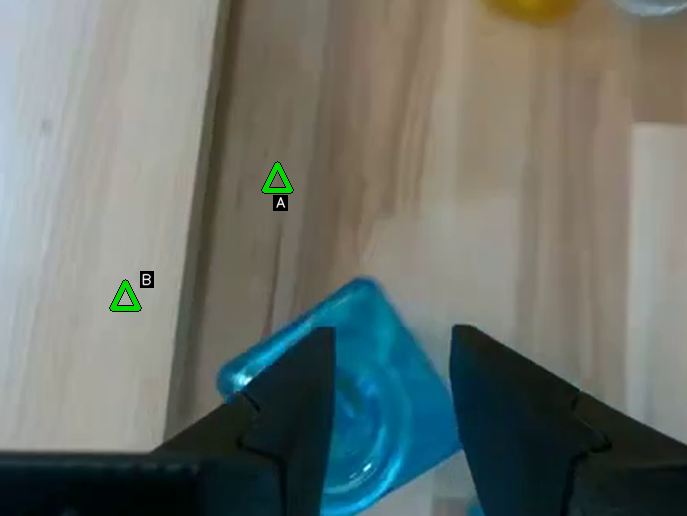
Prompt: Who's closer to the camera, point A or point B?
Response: Point B.

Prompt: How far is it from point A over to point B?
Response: Roughly 9.5cm.

